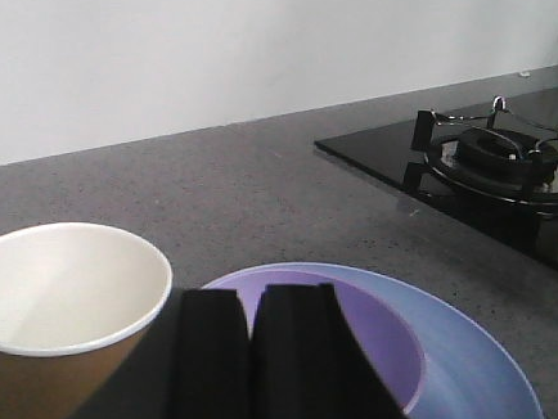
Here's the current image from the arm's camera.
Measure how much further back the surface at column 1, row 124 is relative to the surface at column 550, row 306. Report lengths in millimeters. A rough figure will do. 88 millimeters
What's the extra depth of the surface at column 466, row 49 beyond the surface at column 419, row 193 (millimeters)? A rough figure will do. 412 millimeters
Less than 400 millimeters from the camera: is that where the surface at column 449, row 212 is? no
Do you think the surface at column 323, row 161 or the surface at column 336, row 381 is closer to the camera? the surface at column 336, row 381
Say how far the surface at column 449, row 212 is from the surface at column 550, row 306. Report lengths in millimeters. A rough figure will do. 148 millimeters
